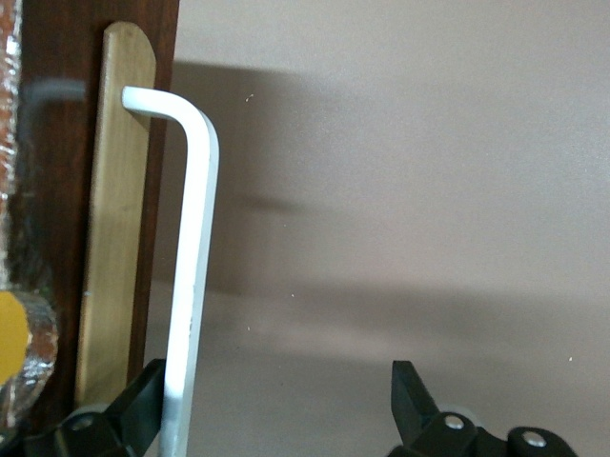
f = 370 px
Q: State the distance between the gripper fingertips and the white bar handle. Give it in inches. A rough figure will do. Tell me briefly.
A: The white bar handle sits 5 in from the gripper's fingertips.
